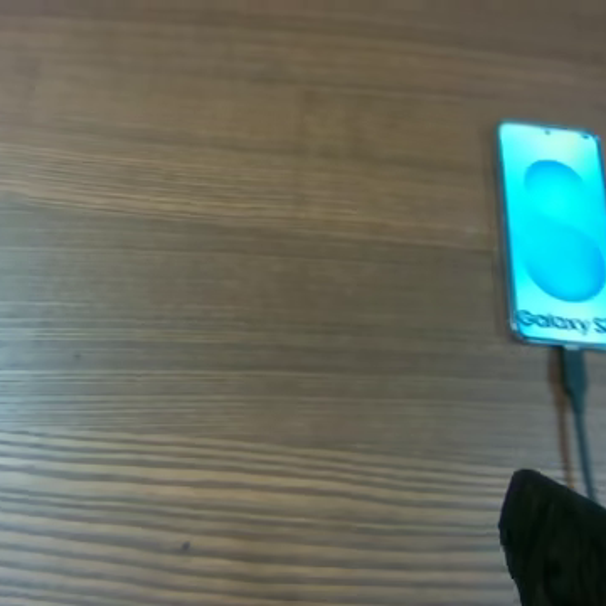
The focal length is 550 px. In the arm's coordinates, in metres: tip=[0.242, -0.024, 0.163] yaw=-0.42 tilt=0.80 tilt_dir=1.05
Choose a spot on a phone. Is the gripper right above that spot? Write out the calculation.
Phone: at (564, 268)
Going straight down, the gripper lands at: (203, 497)
Gap right in the image ≈ 0.208 m
Gap up in the image ≈ 0.128 m
Image right, in the arm's axes = (cos(yaw), sin(yaw)) = (cos(-0.42), sin(-0.42)) = (0.913, -0.408)
Image up, in the arm's axes = (-sin(yaw), cos(yaw)) = (0.408, 0.913)
Move = gap right * image right + gap up * image up = 0.208 * (0.913, -0.408) + 0.128 * (0.408, 0.913) = (0.242, 0.032) m
New position = tip + move = (0.242, -0.024) + (0.242, 0.032) = (0.484, 0.008) m
Distance to move = sqrt(0.242^2 + 0.032^2) = 0.244 m
Lined up (within 0.02 m)? 0.244 >= 0.02, so no
